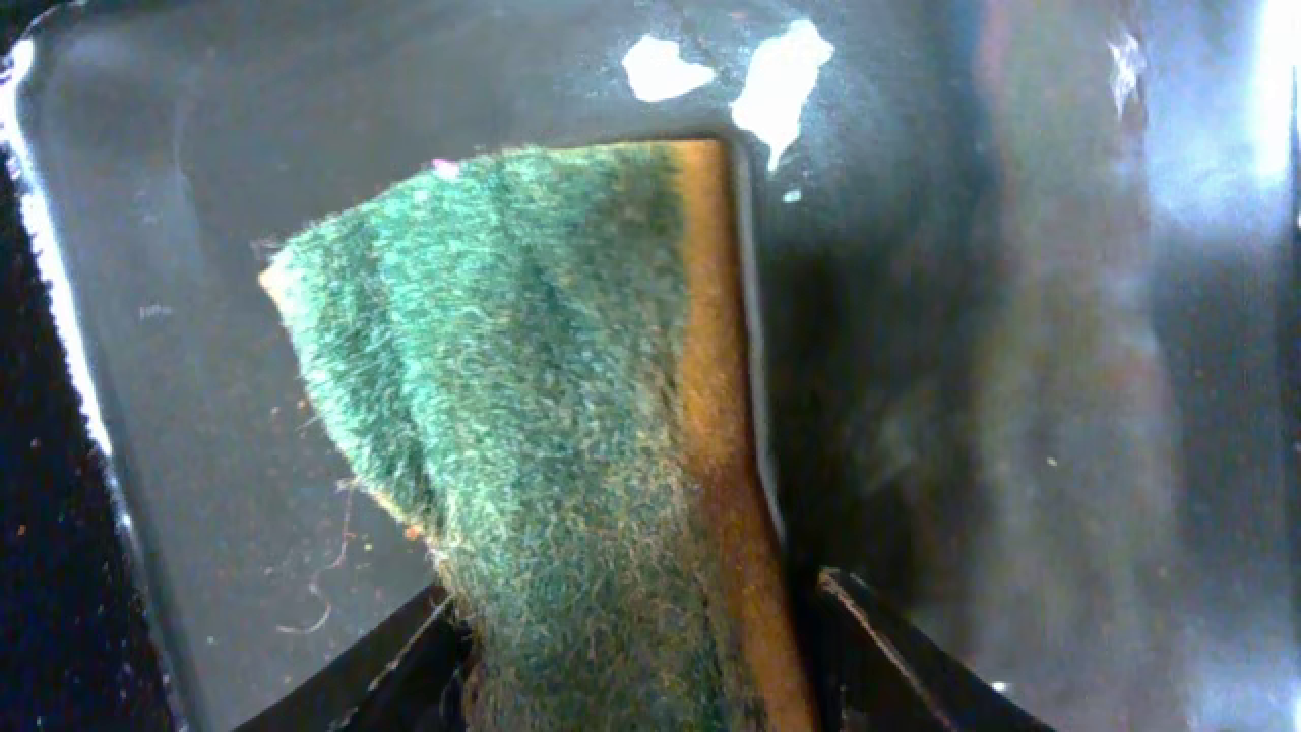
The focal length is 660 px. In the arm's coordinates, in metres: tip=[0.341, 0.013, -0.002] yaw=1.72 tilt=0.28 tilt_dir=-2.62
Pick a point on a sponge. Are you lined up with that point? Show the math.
Sponge: pixel (509, 303)
Going straight down, the gripper lands at: (643, 605)
Error right in the picture ~ -0.015 m
Error up in the picture ~ 0.045 m
Picture right, in the arm's axes = (cos(yaw), sin(yaw)) = (cos(1.72), sin(1.72)) = (-0.149, 0.989)
Picture up, in the arm's axes = (-sin(yaw), cos(yaw)) = (-0.989, -0.149)
Move = error right * picture right + error up * picture up = -0.015 * (-0.149, 0.989) + 0.045 * (-0.989, -0.149) = (-0.042, -0.022) m
Target = tip + move = (0.341, 0.013) + (-0.042, -0.022) = (0.299, -0.009) m
Distance to move = sqrt((-0.042)**2 + (-0.022)**2) = 0.047 m
Lined up (within 0.02 m)? 0.047 >= 0.02, so no
